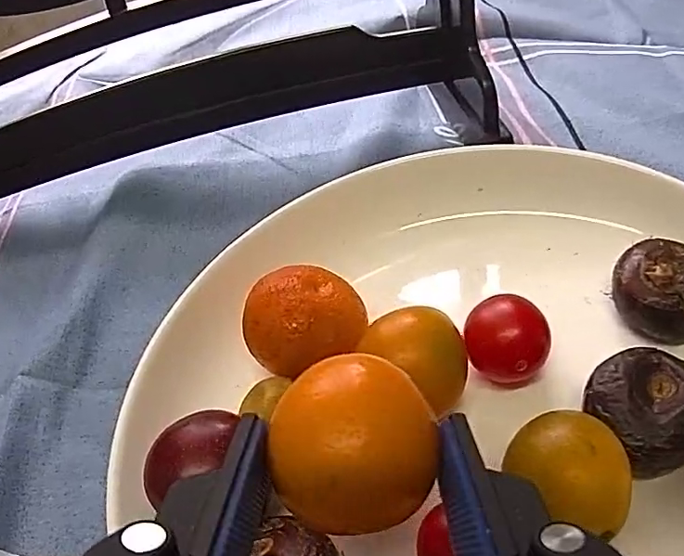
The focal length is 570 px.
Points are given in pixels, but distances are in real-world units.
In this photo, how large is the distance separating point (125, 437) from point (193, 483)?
0.291ft

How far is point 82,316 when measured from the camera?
0.244m

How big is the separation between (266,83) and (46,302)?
0.161 m

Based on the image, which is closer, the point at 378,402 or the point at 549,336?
the point at 378,402

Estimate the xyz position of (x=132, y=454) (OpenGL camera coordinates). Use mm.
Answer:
(-67, -56, -168)

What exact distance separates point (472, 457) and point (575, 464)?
0.053m

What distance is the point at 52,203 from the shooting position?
0.319m

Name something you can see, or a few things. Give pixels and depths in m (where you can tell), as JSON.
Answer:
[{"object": "white plate", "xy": [545, 200], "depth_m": 0.233}, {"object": "cable", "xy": [545, 98]}]

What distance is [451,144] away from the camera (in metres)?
0.297

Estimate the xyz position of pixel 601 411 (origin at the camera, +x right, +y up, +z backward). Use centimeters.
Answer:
(7.8, -4.0, -15.6)

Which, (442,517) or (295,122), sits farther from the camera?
(295,122)

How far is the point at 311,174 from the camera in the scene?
0.305m

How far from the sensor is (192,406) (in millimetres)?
190

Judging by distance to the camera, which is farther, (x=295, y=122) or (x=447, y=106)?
(x=295, y=122)

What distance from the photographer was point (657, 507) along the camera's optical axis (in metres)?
0.150

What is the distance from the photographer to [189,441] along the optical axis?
154 millimetres

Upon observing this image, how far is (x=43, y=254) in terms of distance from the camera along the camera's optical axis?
0.287 meters

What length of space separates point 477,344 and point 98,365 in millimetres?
160
